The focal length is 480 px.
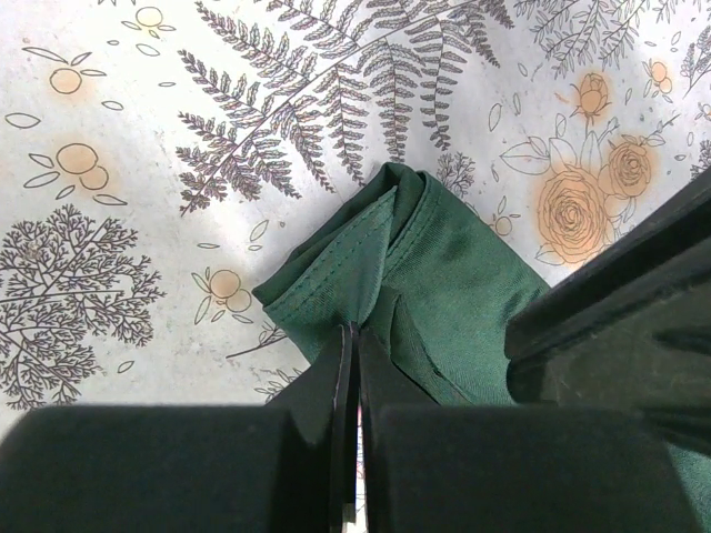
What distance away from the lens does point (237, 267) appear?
0.166 meters

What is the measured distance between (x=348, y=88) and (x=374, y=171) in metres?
0.032

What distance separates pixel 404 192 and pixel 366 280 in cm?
3.8

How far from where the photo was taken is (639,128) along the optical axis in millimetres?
226

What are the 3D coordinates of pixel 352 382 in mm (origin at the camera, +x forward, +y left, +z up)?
(98, 1, -24)

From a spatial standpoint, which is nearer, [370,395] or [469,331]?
[370,395]

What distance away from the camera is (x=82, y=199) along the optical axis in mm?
151

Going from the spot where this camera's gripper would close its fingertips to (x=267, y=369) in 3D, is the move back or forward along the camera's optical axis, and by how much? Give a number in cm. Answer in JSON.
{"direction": "forward", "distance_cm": 2.0}

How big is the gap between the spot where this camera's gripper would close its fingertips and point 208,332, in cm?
5.2

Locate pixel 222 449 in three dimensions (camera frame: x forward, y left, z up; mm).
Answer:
(32, 9, -12)

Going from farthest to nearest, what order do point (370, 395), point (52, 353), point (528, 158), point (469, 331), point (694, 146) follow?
point (694, 146) → point (528, 158) → point (469, 331) → point (52, 353) → point (370, 395)

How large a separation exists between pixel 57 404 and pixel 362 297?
0.340 ft

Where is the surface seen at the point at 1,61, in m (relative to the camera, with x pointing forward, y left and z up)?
(0.144, 0.106, 0.061)

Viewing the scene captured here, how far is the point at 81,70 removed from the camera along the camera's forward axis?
151 millimetres

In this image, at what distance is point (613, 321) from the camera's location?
0.095 meters

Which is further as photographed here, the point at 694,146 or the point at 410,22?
the point at 694,146

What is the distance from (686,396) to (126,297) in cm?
15.4

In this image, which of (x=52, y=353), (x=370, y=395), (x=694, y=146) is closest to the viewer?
(x=370, y=395)

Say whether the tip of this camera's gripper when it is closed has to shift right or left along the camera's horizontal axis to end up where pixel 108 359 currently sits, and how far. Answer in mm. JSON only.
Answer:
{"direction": "left", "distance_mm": 79}

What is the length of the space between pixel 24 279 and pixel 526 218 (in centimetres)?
18.5

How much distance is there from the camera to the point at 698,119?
0.783 ft

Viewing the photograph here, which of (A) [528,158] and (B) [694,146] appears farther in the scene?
(B) [694,146]

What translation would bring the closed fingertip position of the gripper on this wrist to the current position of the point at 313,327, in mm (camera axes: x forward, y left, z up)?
(3, 13, 1)

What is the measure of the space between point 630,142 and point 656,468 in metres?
0.234

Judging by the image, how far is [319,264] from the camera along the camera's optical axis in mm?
150

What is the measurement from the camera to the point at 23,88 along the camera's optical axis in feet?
0.477

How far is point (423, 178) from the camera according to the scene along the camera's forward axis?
0.575ft
